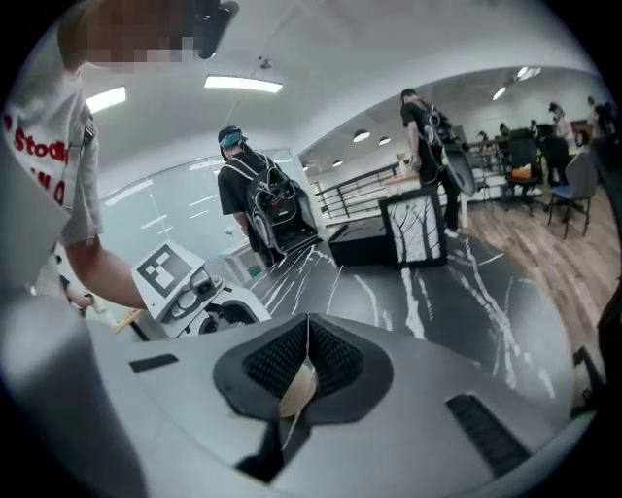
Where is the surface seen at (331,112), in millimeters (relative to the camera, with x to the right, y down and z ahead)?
(472, -2723, 2456)

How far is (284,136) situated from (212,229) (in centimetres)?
291.5

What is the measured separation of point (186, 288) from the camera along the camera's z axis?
0.466ft

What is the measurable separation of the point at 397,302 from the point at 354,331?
0.612 feet

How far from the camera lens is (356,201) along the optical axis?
11.352ft

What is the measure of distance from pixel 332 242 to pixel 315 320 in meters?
0.29

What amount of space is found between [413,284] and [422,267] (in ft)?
0.17

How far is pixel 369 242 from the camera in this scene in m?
0.32

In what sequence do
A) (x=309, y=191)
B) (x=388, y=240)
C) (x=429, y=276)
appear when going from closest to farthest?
(x=429, y=276) < (x=388, y=240) < (x=309, y=191)

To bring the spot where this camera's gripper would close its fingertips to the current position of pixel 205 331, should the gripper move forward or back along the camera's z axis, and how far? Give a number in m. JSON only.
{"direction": "forward", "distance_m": 0.036}

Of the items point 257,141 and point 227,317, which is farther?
point 257,141

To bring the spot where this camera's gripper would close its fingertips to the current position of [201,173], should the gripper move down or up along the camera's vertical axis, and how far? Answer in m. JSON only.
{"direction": "up", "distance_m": 1.249}

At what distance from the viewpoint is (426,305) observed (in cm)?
17.8

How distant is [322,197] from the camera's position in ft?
12.96

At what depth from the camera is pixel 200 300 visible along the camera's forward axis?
0.15m

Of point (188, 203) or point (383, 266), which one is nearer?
point (383, 266)

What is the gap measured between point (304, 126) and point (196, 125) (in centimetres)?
237.2

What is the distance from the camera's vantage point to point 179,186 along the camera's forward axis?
1825mm

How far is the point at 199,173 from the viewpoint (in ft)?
6.74

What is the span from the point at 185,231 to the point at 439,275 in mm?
2683

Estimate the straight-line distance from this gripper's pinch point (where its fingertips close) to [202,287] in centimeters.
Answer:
13.1

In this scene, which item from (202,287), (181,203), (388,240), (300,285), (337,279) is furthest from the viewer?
(181,203)

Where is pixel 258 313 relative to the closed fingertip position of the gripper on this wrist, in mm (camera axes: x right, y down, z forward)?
(-63, 44, 76)

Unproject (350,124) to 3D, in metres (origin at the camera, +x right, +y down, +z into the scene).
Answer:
(0.880, -2.543, 2.585)

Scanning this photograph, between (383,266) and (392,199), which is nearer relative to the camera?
(392,199)

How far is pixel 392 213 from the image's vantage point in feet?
0.85

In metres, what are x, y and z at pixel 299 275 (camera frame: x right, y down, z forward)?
(-0.030, 0.103, 0.448)
